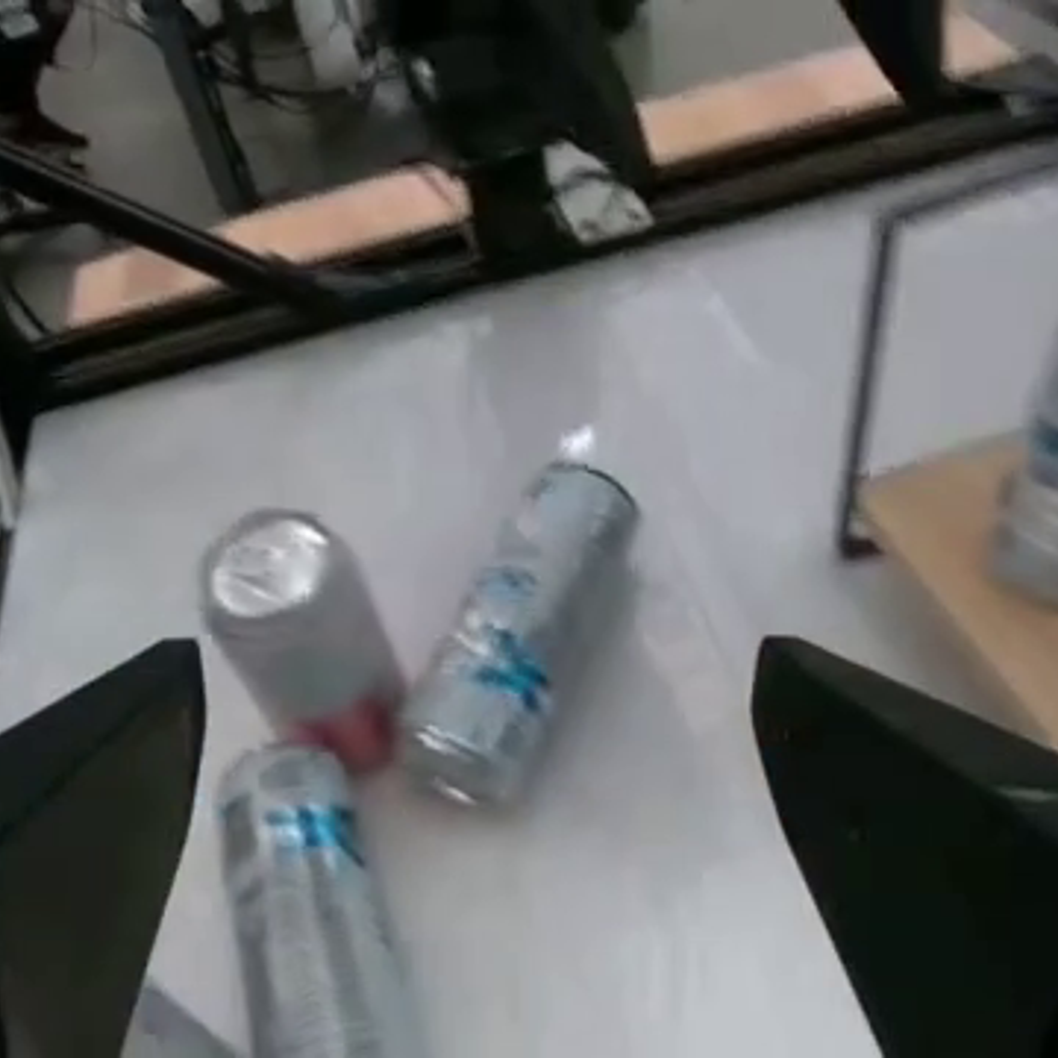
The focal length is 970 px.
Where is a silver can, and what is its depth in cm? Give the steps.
Position in the image: (292, 618)
Endpoints: (248, 684), (371, 602)
Size in pixels = sqrt((371 - 248)**2 + (684 - 602)**2) = 148 px
Actual size ~ 5.8 cm
Depth = focal length * actual size / size in pixels = 970 * 5.8 / 148 = 38.0 cm
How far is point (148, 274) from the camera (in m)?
0.78
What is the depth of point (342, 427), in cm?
60.4
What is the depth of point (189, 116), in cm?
180.9
